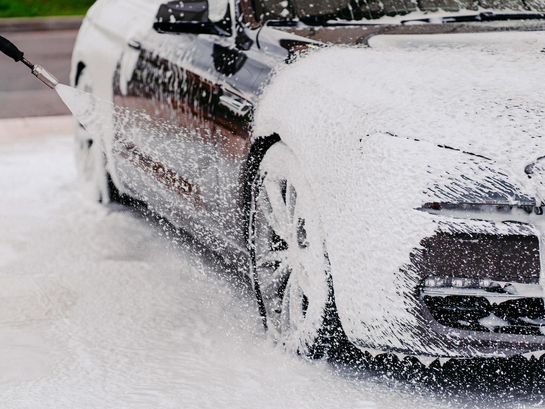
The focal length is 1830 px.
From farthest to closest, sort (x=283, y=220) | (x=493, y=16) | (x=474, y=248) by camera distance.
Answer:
1. (x=493, y=16)
2. (x=283, y=220)
3. (x=474, y=248)

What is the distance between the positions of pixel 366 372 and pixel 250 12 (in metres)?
1.88

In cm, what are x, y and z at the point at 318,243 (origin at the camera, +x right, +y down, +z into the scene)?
(15, 13, 595)

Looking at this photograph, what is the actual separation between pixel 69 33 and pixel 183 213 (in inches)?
1082

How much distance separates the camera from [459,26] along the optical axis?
7.50 meters

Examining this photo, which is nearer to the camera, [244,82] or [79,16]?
[244,82]

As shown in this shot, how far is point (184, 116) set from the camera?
7.91m

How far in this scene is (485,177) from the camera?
5173 mm

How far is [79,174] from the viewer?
478 inches

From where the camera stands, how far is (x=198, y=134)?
7679mm

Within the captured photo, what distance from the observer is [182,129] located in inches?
313

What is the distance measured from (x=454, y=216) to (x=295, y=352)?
147 cm

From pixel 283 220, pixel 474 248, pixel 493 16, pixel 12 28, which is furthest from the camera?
pixel 12 28

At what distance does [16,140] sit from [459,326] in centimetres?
1075

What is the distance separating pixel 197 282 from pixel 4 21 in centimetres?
2863

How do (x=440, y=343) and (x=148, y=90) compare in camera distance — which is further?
(x=148, y=90)

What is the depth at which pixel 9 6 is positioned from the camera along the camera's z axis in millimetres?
40337

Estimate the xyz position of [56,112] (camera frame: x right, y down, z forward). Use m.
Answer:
(-2.20, -0.94, 18.58)

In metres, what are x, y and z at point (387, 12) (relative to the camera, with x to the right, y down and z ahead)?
(0.48, -0.80, 7.59)

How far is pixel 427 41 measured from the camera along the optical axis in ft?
23.3

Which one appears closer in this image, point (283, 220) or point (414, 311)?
point (414, 311)

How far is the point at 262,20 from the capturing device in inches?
297

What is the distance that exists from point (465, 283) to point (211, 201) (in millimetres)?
2431
